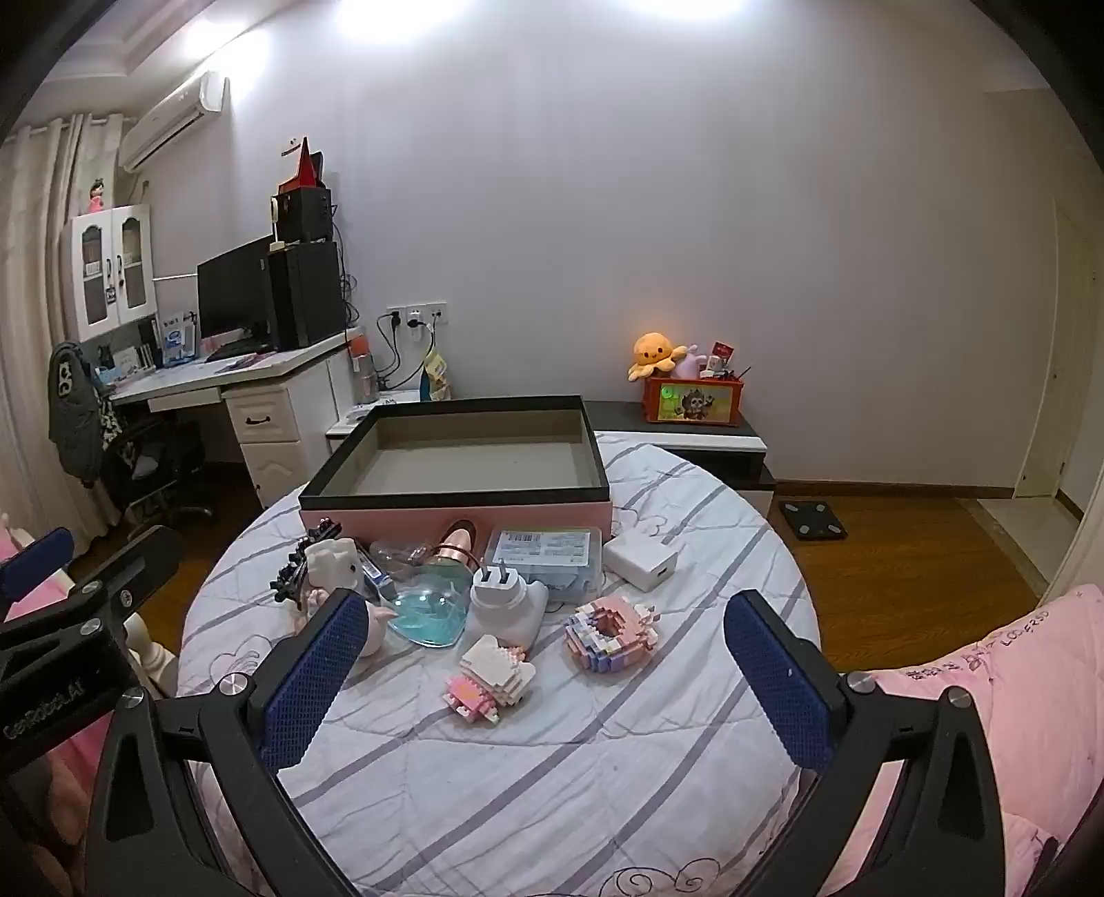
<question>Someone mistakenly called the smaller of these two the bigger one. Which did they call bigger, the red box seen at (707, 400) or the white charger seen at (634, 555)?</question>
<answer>The white charger.</answer>
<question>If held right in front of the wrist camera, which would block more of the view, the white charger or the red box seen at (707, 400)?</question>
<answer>The red box.</answer>
